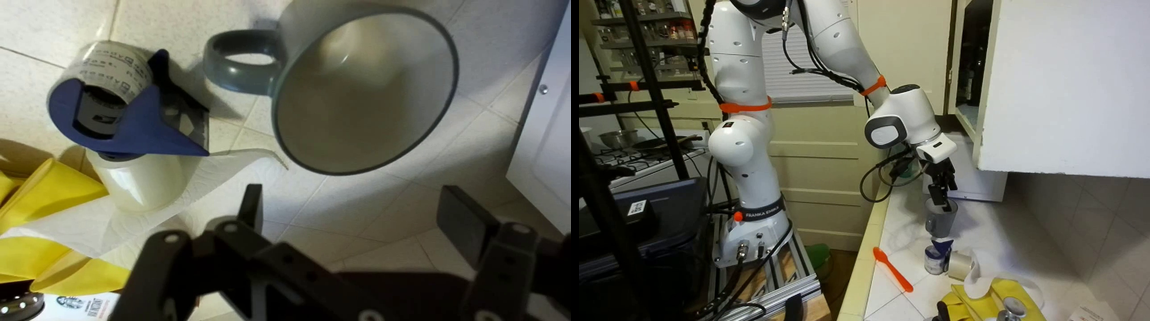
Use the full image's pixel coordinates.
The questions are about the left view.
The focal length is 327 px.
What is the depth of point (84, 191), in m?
0.26
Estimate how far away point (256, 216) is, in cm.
12.9
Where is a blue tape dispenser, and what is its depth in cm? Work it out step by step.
Pixel: (142, 122)
Edge pixels: (47, 99), (193, 98)
Size in the image = sqrt((193 - 47)^2 + (99 - 98)^2) = 146 px
Actual size ≈ 9.4 cm
Depth = focal length * actual size / size in the image = 327 * 9.4 / 146 = 21.1 cm
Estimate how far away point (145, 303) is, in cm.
8.1
